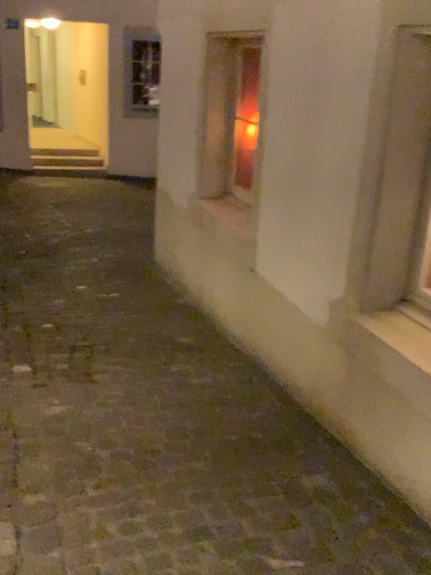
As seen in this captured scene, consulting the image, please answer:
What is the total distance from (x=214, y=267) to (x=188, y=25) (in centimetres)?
165

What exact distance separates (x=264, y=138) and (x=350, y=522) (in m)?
2.10

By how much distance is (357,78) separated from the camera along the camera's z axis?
8.92ft

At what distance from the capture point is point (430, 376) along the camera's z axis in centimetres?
224

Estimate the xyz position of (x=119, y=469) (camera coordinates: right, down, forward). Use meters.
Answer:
(-0.37, 0.69, 2.66)

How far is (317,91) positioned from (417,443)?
5.13ft

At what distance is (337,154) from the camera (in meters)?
2.91

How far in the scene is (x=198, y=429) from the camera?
9.83ft

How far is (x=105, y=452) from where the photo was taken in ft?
9.15

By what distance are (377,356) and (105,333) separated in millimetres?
2189

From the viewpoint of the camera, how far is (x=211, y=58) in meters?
4.74

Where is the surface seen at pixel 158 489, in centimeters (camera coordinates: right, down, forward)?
(-20, 73, 250)

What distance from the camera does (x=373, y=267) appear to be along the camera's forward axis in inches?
107

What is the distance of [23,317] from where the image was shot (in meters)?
4.65

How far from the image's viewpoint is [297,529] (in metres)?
2.24

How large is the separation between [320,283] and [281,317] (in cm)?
48

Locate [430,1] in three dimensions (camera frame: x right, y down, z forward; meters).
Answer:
(0.68, -0.90, 2.28)

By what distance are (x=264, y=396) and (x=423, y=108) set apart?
1.51 metres
